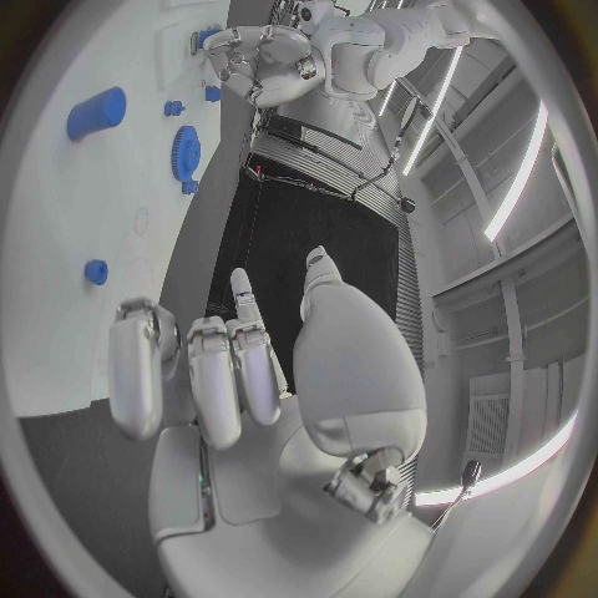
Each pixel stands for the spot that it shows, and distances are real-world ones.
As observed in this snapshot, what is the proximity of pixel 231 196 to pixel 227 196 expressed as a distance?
0.060 meters

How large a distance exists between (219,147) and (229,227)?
0.598 meters

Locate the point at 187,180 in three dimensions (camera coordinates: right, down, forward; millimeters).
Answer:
(-147, -132, 183)

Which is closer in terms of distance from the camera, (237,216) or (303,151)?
(237,216)

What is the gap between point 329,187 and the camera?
1.084 metres

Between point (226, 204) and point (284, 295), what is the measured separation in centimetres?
51.6

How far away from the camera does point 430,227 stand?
1965 mm

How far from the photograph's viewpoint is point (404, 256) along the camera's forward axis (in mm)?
1512

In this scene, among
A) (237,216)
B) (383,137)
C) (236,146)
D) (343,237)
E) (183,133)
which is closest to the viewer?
(183,133)

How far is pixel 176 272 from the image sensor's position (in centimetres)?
24.0

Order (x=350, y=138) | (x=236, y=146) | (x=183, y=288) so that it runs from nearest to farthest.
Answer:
(x=183, y=288) → (x=236, y=146) → (x=350, y=138)

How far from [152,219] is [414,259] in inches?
83.31

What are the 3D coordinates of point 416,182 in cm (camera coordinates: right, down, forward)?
(213.1, -161.5, 218.0)

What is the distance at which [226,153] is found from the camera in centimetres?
35.8

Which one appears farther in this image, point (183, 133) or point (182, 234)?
point (182, 234)

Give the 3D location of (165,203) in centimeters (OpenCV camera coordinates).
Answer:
(-16.0, -9.5, 16.1)

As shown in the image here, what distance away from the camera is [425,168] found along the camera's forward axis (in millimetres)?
2213

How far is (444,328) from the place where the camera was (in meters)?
1.532

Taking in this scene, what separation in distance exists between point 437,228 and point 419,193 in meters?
0.555

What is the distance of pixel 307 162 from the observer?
3.667 feet

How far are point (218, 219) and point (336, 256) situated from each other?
815 millimetres

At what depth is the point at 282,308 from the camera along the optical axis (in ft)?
3.016

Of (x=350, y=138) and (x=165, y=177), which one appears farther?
(x=350, y=138)
